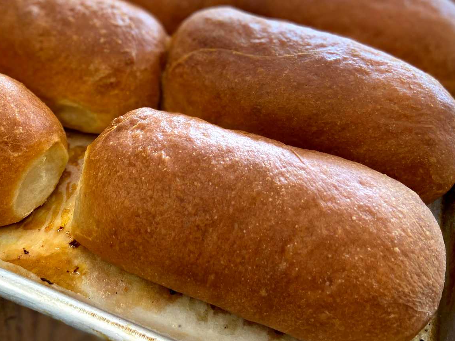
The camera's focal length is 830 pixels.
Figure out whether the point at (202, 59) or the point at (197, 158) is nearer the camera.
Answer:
The point at (197, 158)
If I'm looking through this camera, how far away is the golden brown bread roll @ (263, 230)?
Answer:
30.1cm
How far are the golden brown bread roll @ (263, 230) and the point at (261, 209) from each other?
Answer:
0.8cm
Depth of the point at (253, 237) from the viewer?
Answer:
30.1cm
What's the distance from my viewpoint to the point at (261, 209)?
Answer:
30.4cm
